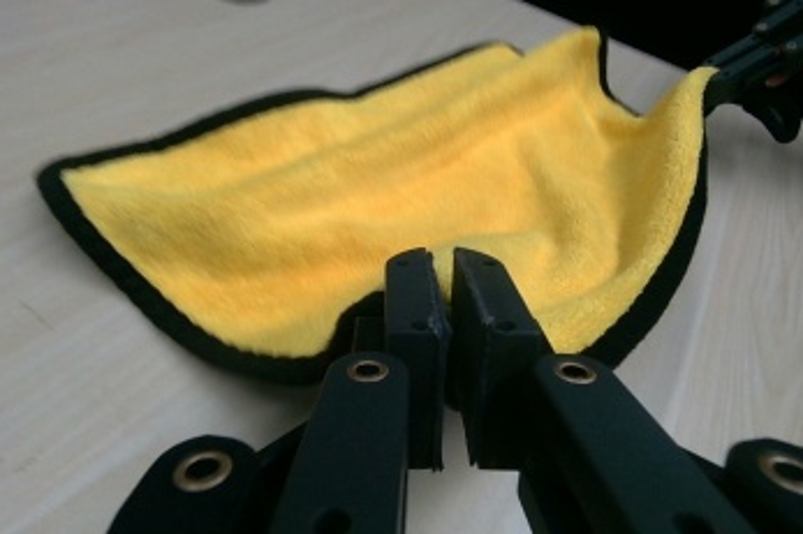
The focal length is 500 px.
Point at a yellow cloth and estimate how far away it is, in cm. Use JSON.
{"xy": [487, 158], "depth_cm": 29.9}
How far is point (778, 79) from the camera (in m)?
0.336
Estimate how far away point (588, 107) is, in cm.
35.4
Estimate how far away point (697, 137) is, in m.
0.280
